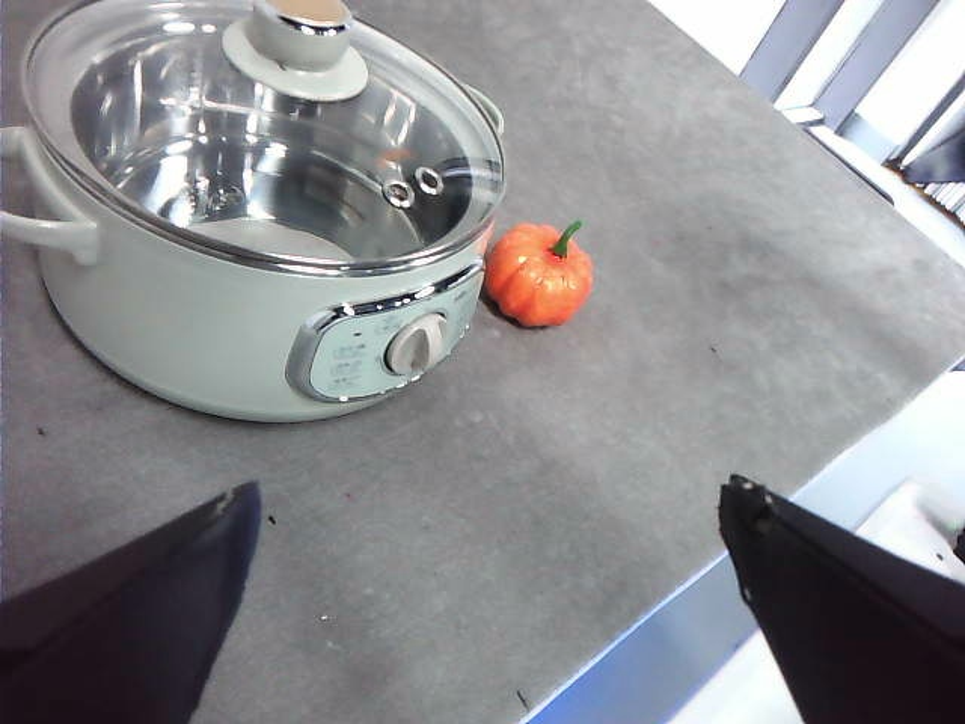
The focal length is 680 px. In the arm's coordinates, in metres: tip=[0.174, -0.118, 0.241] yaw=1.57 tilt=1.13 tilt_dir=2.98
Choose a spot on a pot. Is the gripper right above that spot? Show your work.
Pot: pixel (198, 323)
Going straight down, the gripper lands: below the image
Error right in the image ≈ -0.098 m
Error up in the image ≈ 0.163 m
Image right, in the arm's axes = (cos(yaw), sin(yaw)) = (cos(1.57), sin(1.57)) = (0.001, 1.000)
Image up, in the arm's axes = (-sin(yaw), cos(yaw)) = (-1.000, 0.001)
Move = error right · image right + error up · image up = -0.098 · (0.001, 1.000) + 0.163 · (-1.000, 0.001) = (-0.163, -0.098) m
Goal = tip + move = (0.174, -0.118) + (-0.163, -0.098) = (0.011, -0.216) m
Length of the move = √((-0.163)² + (-0.098)²) = 0.190 m
Lined up (within 0.02 m)? 0.190 ≥ 0.02, so no
